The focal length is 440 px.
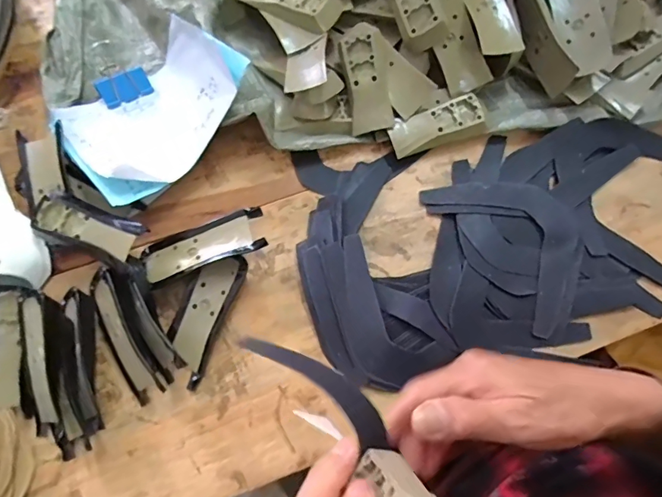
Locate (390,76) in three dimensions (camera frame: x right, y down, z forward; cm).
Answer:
(5.9, -17.1, 43.8)

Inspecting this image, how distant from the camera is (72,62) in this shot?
1.485 ft

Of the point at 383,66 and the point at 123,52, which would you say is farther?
the point at 123,52

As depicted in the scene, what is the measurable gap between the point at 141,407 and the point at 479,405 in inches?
11.00

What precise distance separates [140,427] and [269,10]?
16.26 inches

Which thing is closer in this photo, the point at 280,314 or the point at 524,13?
the point at 280,314

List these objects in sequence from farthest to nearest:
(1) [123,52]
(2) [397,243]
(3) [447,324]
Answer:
(1) [123,52] > (2) [397,243] > (3) [447,324]

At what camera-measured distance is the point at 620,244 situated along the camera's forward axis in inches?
16.45

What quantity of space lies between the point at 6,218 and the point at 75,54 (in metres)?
0.188

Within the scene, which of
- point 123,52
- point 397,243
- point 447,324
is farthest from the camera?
point 123,52

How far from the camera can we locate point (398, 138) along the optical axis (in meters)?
0.435

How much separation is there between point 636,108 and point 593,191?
0.096m

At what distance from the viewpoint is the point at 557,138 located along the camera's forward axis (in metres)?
0.447

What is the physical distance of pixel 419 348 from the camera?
0.372 m

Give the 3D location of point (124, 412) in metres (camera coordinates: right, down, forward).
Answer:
(-0.175, 0.139, 0.373)

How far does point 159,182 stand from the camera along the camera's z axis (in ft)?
1.339

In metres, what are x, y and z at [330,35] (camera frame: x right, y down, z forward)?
(0.000, -0.231, 0.477)

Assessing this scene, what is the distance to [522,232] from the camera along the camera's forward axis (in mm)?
417

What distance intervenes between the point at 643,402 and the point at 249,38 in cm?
48.1

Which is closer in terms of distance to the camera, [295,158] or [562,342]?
[562,342]

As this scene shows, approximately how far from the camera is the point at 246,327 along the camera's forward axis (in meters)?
0.394

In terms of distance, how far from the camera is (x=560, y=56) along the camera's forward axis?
1.392 ft

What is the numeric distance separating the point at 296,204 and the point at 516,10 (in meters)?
0.296
